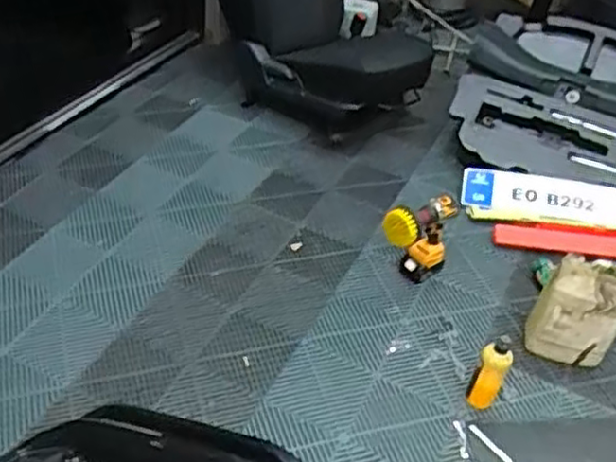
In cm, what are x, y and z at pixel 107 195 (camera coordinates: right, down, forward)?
(-59.4, -10.5, 204.1)

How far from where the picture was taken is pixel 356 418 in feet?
5.090

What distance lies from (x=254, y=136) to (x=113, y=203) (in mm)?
585

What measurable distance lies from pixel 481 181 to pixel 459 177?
0.298 feet

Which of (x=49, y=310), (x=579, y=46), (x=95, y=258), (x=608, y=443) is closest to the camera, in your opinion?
(x=608, y=443)

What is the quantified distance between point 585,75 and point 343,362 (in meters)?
1.398

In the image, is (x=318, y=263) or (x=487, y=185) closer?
(x=318, y=263)

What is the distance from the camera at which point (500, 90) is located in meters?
2.323

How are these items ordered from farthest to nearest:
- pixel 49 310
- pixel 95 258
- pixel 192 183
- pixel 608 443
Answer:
1. pixel 192 183
2. pixel 95 258
3. pixel 49 310
4. pixel 608 443

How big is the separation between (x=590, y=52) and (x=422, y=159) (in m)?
0.680

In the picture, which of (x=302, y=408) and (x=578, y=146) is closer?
(x=302, y=408)

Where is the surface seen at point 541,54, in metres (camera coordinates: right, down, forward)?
(0.790, -0.599, 2.445)

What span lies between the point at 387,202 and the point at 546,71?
730 millimetres

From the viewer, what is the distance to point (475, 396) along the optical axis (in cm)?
160.0

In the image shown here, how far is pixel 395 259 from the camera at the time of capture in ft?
6.474

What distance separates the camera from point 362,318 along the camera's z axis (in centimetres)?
177.1

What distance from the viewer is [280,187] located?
2165 mm

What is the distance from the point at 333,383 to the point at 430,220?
18.52 inches

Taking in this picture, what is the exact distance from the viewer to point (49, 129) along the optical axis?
2277 mm

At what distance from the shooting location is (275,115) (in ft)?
7.910

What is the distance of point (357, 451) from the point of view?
149.3 centimetres

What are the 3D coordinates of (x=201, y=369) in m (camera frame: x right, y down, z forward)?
(-0.251, 0.326, 1.632)

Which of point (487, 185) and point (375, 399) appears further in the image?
point (487, 185)
